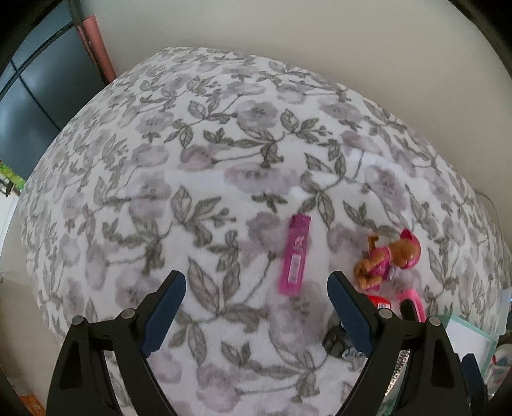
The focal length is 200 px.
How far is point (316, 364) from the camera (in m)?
0.151
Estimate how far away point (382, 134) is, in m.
0.248
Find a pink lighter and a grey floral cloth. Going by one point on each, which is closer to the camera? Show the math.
Pink lighter: pixel (290, 282), depth ≈ 17.3 cm
Grey floral cloth: pixel (187, 166), depth ≈ 23.0 cm
Compare the depths: 17.3 < 23.0
Closer to the camera: pink lighter
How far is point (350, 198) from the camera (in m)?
0.208
